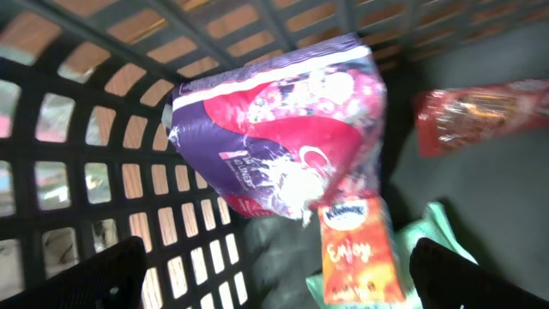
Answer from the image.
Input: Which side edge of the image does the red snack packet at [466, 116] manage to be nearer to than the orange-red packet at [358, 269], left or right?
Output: right
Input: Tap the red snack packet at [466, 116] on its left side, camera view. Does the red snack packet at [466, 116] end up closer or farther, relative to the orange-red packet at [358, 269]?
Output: farther
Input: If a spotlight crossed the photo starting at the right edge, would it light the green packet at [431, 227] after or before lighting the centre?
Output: before
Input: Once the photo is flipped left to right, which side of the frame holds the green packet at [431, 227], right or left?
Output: left
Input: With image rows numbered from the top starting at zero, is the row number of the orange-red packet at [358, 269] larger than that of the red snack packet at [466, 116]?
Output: yes
